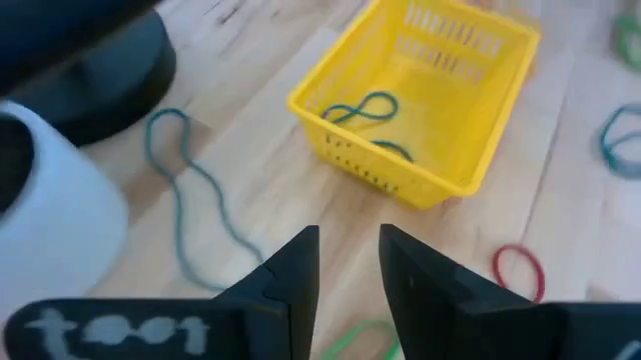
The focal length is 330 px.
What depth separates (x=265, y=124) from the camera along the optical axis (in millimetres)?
246

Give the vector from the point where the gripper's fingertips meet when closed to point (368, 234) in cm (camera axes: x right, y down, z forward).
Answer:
(1.9, 1.4, 9.9)

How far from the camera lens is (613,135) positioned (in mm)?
256

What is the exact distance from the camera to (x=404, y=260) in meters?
0.083

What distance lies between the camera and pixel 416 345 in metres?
0.077

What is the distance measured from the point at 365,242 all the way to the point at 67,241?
0.160 m

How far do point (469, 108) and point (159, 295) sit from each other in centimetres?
25.7

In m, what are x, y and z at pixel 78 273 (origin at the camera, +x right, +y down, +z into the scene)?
(-0.131, 0.048, 0.172)

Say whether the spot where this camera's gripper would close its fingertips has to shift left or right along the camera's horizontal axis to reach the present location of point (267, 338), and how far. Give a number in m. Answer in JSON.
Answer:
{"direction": "left", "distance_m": 0.017}

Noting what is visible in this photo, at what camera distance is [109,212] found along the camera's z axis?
0.187 metres

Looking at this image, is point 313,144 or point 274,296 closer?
point 274,296

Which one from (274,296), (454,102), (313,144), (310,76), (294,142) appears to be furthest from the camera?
(454,102)

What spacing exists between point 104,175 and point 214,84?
0.106 meters

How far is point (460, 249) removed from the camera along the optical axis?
0.678 feet

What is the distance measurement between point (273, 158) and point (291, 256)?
0.158 metres

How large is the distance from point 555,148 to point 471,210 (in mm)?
95

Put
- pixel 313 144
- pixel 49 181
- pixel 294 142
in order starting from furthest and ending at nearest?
pixel 294 142
pixel 313 144
pixel 49 181

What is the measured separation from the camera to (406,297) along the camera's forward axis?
0.082 meters

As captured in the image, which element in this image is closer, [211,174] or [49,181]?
[49,181]

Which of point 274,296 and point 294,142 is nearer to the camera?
point 274,296

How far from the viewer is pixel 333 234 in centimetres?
20.8

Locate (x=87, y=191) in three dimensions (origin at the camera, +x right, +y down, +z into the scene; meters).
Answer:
(-0.123, 0.004, 0.168)

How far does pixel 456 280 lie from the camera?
68 millimetres

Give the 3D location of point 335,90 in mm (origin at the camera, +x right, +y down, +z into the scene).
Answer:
(9, -65, 228)

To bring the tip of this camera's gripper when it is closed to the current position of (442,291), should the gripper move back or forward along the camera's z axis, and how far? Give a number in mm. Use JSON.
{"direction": "back", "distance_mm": 45}

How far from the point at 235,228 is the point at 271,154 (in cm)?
5.9

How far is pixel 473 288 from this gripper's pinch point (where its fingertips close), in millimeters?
49
